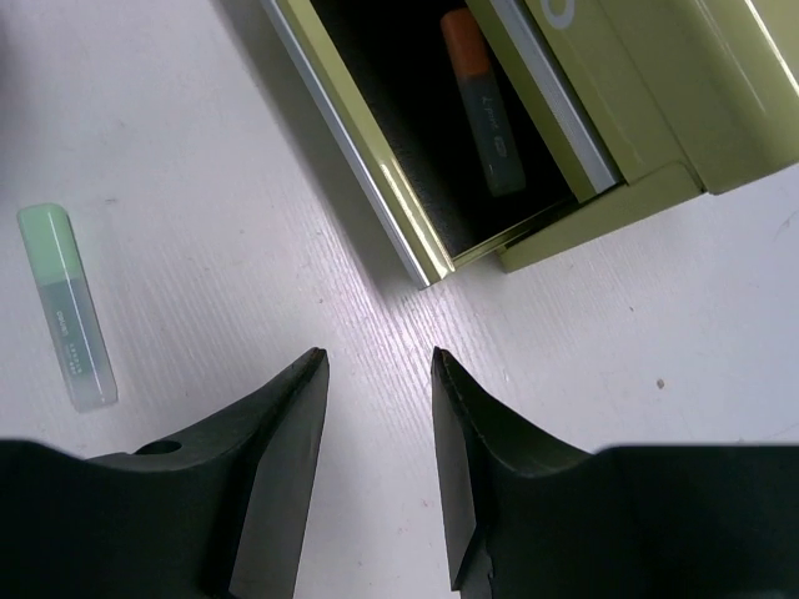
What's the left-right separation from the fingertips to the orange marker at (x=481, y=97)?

Right 5.3 centimeters

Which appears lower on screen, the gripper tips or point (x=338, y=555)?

Point (x=338, y=555)

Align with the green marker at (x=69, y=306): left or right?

Left

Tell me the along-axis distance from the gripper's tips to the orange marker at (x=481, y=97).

19.8 centimeters

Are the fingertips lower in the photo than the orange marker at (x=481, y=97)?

Yes

